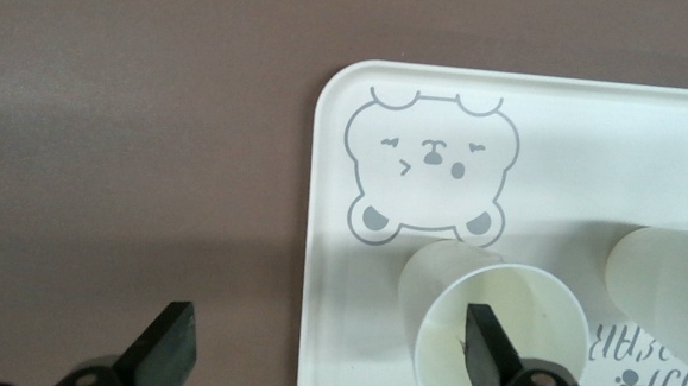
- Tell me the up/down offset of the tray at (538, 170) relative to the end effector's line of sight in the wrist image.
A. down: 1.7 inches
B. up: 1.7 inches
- B.
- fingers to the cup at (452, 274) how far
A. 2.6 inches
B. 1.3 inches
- A.
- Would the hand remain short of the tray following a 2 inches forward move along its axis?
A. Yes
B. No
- A.
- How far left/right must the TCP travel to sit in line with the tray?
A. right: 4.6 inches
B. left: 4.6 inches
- A.
